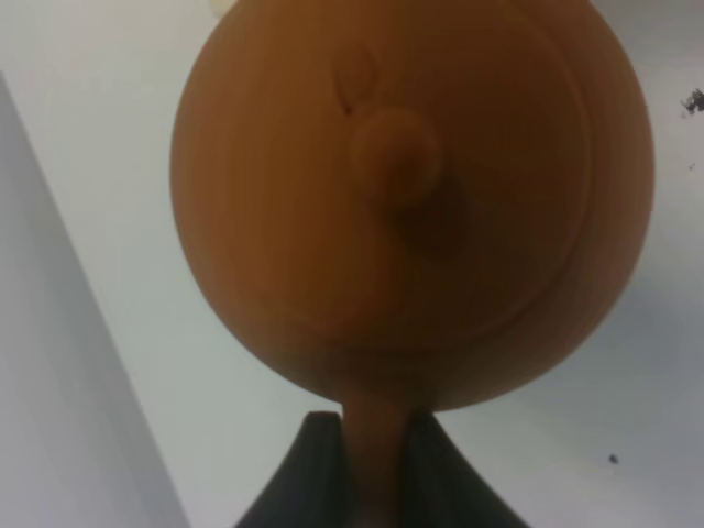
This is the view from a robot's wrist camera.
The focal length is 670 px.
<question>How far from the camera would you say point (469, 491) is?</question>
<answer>91 mm</answer>
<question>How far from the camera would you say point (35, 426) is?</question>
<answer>382 mm</answer>
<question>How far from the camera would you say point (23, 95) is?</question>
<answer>366 mm</answer>
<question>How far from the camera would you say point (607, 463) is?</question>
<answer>231 mm</answer>
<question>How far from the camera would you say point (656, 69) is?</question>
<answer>178 mm</answer>
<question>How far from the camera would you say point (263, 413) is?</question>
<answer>343 mm</answer>
